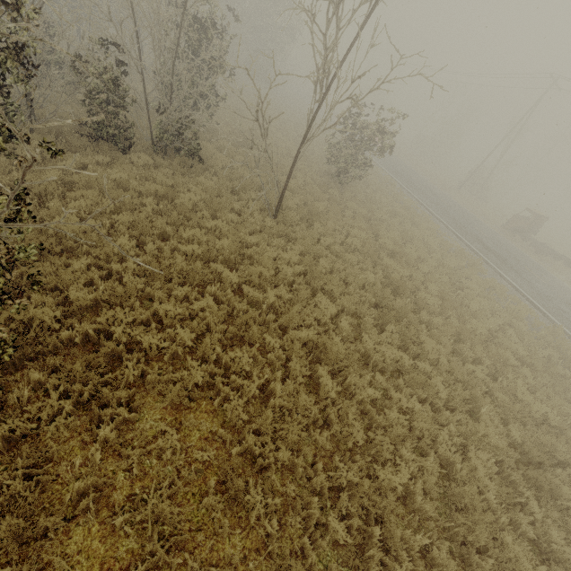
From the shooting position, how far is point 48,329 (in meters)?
5.20

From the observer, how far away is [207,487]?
427 cm

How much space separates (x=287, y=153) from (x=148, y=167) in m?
10.3

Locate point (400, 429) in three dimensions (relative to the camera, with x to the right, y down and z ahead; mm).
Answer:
(2222, 2774, 5525)

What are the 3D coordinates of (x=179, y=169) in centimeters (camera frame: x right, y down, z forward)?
(-409, -447, 1106)

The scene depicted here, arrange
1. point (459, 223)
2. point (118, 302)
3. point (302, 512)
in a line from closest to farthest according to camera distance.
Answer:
point (302, 512) → point (118, 302) → point (459, 223)

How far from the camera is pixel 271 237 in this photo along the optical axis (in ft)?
33.7

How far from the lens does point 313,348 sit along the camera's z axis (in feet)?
22.3

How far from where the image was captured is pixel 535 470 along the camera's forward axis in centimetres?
606

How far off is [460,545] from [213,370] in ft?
17.2

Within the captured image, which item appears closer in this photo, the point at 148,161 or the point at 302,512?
the point at 302,512

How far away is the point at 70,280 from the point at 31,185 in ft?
12.9

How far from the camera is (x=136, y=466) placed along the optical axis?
165 inches

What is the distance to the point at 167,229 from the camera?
8119 millimetres

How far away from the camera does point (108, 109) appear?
31.1 ft

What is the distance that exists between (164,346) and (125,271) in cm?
241

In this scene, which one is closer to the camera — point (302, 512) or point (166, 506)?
point (166, 506)

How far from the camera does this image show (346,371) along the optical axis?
21.7ft

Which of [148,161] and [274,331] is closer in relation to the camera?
[274,331]

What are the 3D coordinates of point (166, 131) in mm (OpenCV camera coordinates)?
(-4685, -6068, 11332)

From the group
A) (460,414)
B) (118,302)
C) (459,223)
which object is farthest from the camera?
(459,223)

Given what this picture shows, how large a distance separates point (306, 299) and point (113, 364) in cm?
468

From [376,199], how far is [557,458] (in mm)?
14102
